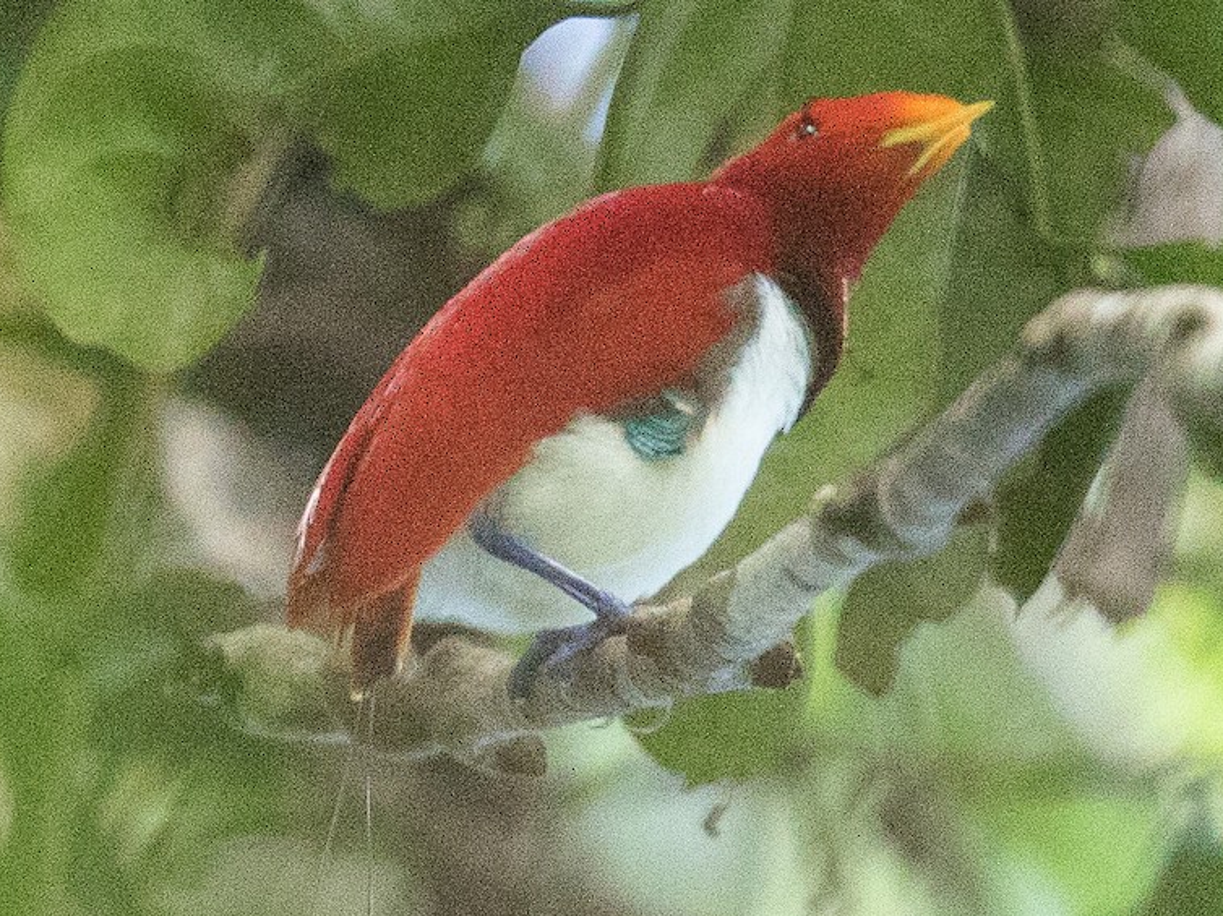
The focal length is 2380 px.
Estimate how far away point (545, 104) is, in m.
0.42
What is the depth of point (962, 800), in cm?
42.1
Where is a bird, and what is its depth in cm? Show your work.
Location: (607, 396)
Opposite edges: (326, 634), (946, 98)
Apparent size = sqrt((946 - 326)**2 + (634 - 98)**2) = 820 px
Real size ~ 14.0 cm
Distance = focal length * real size / apparent size = 2380 * 14.0 / 820 = 40.6 cm
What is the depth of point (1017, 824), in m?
0.42
